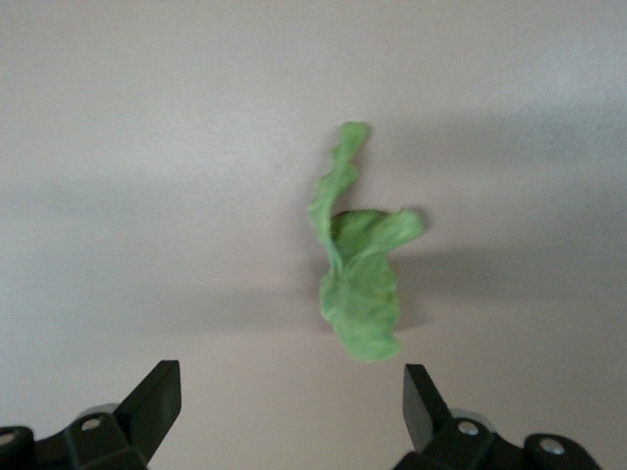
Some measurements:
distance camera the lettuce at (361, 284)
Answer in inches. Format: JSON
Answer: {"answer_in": 9.8}
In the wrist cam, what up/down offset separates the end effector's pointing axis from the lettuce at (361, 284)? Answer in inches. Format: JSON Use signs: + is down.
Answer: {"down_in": -1.0}
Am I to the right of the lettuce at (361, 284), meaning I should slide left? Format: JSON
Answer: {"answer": false}
